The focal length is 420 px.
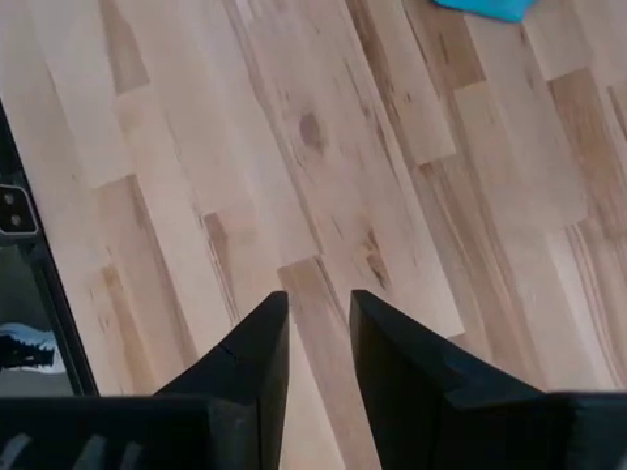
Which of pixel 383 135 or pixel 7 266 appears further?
pixel 7 266

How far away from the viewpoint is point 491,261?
36.2cm

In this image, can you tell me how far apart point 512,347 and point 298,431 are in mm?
192

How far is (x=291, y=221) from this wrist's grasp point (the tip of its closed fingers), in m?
0.253

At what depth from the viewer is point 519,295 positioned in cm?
36.2

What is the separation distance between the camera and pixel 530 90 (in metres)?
0.364

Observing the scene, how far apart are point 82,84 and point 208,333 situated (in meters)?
0.246

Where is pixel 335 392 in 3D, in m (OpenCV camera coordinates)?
(0.018, 0.133, 0.359)

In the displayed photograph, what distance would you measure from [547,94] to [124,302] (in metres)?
0.400

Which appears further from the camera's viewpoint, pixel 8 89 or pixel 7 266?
pixel 7 266

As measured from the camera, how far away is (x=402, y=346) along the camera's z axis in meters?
0.074

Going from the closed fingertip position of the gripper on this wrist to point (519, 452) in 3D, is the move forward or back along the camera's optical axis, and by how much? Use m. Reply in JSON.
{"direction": "back", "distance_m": 0.066}

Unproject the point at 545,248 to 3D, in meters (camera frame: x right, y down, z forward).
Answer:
(0.191, 0.011, 0.363)

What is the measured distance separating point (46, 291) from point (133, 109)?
0.179m

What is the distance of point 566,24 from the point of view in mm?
365

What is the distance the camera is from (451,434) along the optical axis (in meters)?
0.057

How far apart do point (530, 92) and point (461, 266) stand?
0.157 m

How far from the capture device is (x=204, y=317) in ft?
1.175

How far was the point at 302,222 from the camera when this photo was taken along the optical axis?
0.360 m

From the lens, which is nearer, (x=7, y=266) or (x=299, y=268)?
(x=299, y=268)

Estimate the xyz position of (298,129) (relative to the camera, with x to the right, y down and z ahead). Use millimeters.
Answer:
(-13, -90, 361)

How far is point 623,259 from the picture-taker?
1.195 ft

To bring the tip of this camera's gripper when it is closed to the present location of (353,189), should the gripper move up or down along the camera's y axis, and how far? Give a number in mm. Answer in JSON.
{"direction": "up", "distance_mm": 57}

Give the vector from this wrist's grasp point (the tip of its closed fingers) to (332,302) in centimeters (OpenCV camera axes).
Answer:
(1.3, 3.8, 25.1)

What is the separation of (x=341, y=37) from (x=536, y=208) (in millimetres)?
217
